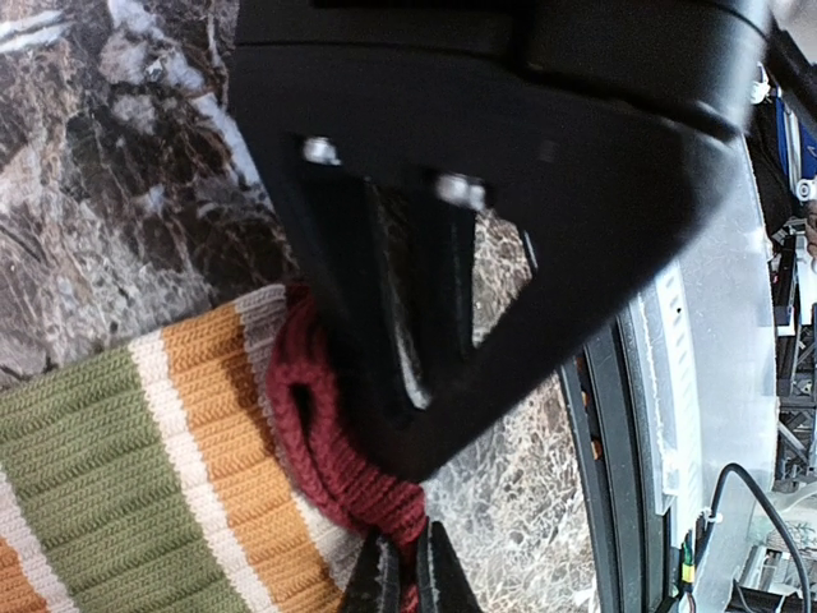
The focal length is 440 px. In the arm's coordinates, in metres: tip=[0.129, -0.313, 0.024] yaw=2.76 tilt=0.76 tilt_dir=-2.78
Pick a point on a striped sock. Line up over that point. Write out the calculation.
Striped sock: at (166, 422)
Where the gripper would land: (383, 525)
Error right in the image ~ -0.051 m
Error up in the image ~ 0.032 m
Image right, in the arm's axes = (cos(yaw), sin(yaw)) = (cos(2.76), sin(2.76)) = (-0.928, 0.372)
Image up, in the arm's axes = (-sin(yaw), cos(yaw)) = (-0.372, -0.928)
Move = error right * image right + error up * image up = -0.051 * (-0.928, 0.372) + 0.032 * (-0.372, -0.928) = (0.035, -0.049) m
New position = tip + move = (0.129, -0.313) + (0.035, -0.049) = (0.164, -0.362) m
Distance to move = sqrt(0.035**2 + (-0.049)**2) = 0.060 m
Lined up to begin with (within 0.02 m)? 0.060 >= 0.02, so no
